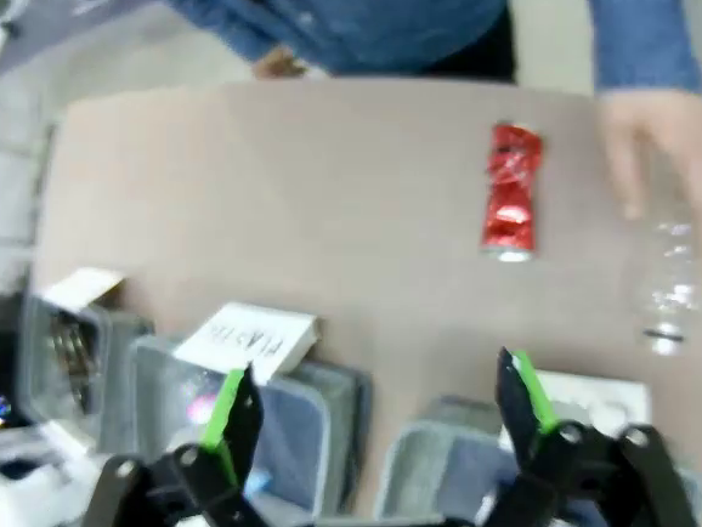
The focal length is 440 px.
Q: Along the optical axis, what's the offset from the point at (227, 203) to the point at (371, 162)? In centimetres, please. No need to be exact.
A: roughly -8 centimeters
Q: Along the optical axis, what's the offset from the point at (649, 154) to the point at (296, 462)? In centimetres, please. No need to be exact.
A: roughly 11 centimeters
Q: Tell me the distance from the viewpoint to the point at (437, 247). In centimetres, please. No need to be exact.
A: roughly 42 centimeters
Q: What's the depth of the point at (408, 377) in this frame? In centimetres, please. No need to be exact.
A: roughly 42 centimeters
